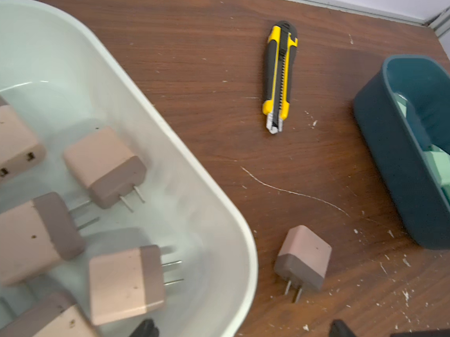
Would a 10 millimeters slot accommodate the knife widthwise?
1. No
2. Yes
1
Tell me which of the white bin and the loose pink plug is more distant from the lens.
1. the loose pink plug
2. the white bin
1
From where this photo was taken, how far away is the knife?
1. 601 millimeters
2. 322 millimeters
2
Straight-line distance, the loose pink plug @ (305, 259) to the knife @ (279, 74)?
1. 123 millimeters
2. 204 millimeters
2
